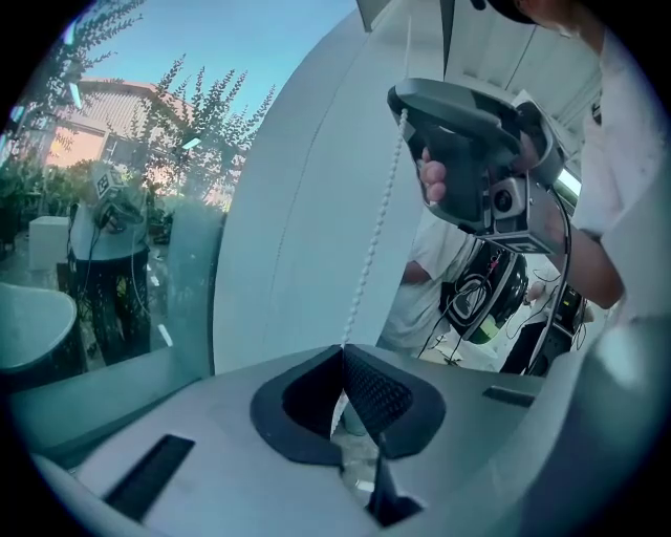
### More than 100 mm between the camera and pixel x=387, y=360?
no

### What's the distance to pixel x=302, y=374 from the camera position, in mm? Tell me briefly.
Looking through the camera, pixel x=302, y=374 is about 65 mm away.

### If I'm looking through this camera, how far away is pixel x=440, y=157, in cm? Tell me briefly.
Looking through the camera, pixel x=440, y=157 is about 9.6 cm away.

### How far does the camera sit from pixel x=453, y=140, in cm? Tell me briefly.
Pixel x=453, y=140 appears at a camera distance of 8.6 cm.

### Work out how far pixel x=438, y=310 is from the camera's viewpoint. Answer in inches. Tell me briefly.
Pixel x=438, y=310 has a depth from the camera of 21.8 in.

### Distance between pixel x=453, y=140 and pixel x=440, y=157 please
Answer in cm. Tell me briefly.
Going straight from pixel x=453, y=140 to pixel x=440, y=157 covers 1.9 cm.

